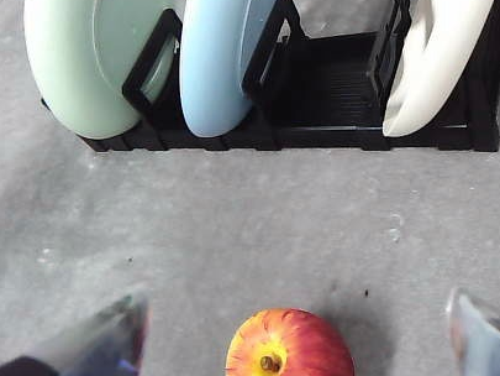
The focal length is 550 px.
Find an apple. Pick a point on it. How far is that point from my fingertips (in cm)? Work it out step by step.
Where the fingertips would meet: pixel (300, 305), depth ≈ 13.4 cm
Apple: pixel (289, 371), depth ≈ 29.4 cm
Ahead = object depth − fingertip depth = 29.4 − 13.4 = 16.0 cm
Right of the fingertips ≈ -0.6 cm
Down from the fingertips ≈ 6.6 cm
Straight-line distance = √(ahead² + right² + down²) = √(16.0² + (-0.6)² + 6.6²) = 17.3 cm
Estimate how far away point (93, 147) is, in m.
0.572
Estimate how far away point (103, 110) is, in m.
0.464
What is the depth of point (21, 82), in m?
0.721
